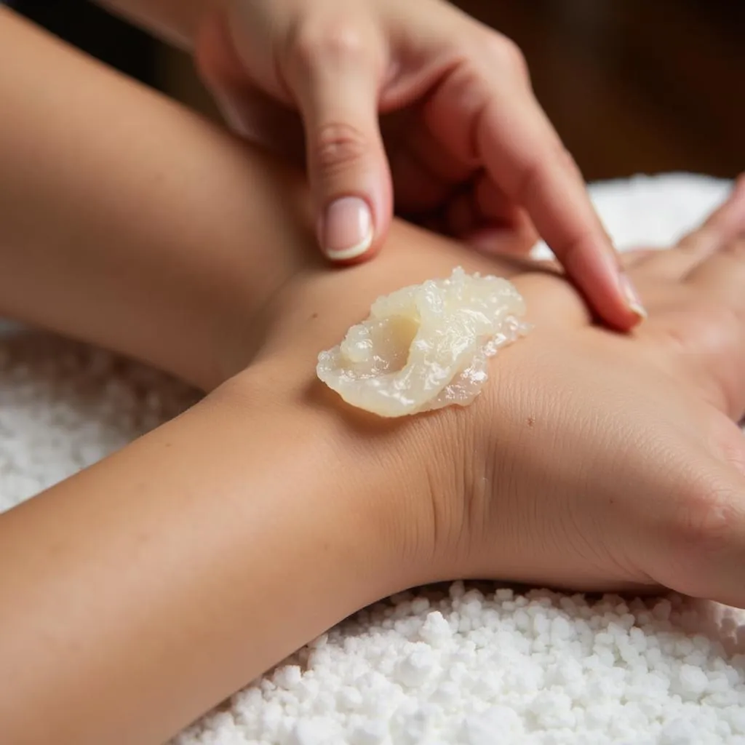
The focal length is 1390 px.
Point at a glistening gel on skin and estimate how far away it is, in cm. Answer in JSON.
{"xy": [425, 344], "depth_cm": 29.8}
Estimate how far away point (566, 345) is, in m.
0.325
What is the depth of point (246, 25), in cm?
36.9
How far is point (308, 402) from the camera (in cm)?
30.5
